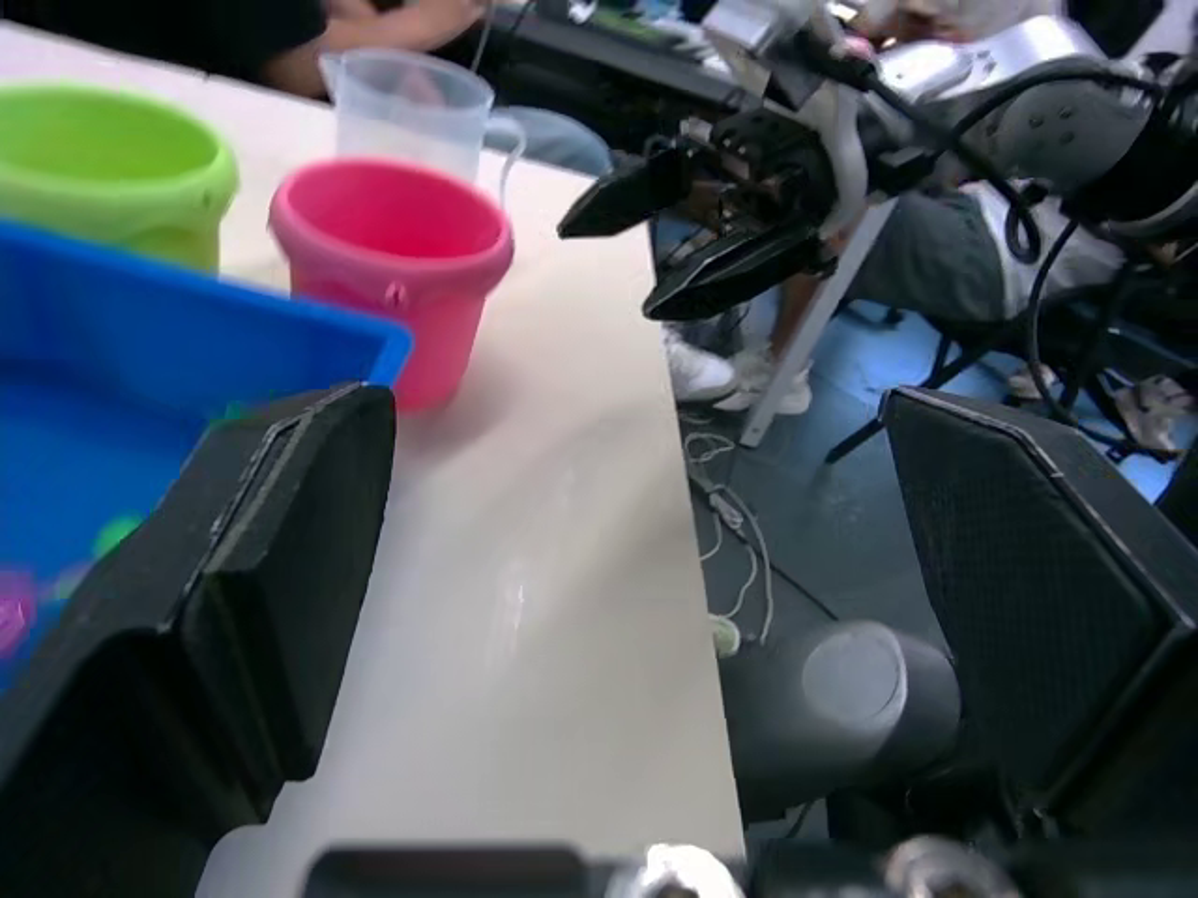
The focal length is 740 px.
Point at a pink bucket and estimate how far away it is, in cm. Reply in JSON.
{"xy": [397, 242], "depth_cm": 37.5}
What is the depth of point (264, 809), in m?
0.068
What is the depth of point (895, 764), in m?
0.404
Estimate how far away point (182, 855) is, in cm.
6.2
